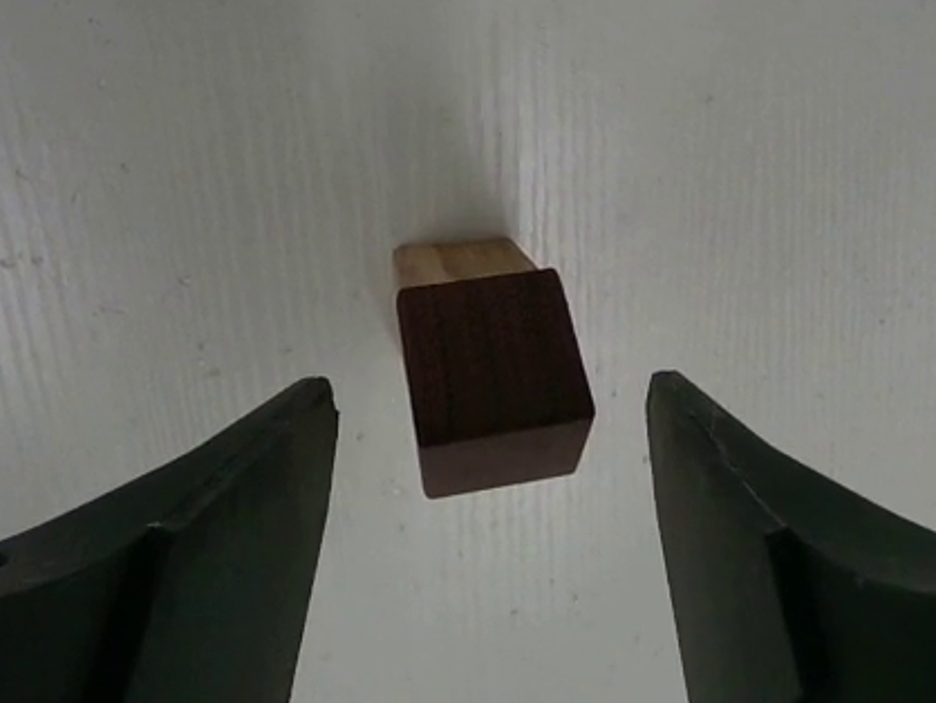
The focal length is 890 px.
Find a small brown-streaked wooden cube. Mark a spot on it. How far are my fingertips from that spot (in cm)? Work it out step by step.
Where the fingertips would meet: pixel (490, 396), depth ≈ 14.9 cm
Small brown-streaked wooden cube: pixel (500, 392), depth ≈ 15.8 cm
Ahead = object depth - fingertip depth = 15.8 - 14.9 = 0.9 cm
Right of the fingertips ≈ 0.1 cm
Down from the fingertips ≈ 0.1 cm
Total distance = √(ahead² + right² + down²) = √(0.9² + 0.1² + 0.1²) = 0.9 cm
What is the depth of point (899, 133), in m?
0.23
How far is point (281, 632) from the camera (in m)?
0.12
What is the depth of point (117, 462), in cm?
21.2
